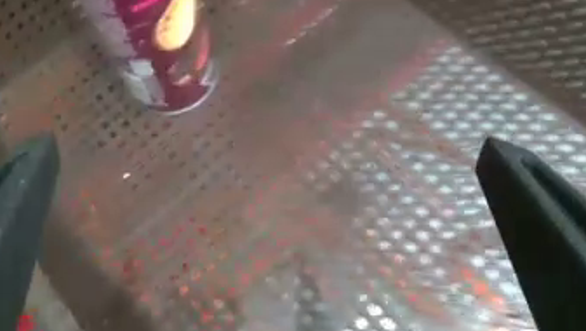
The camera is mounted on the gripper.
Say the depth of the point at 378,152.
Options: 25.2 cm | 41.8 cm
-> 41.8 cm
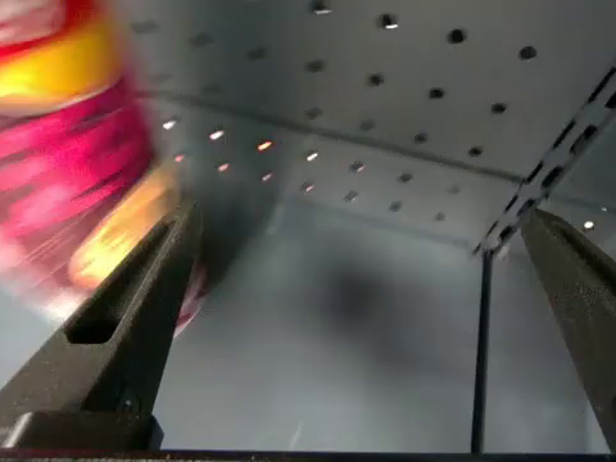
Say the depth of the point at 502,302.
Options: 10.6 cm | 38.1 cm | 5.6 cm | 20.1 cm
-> 20.1 cm
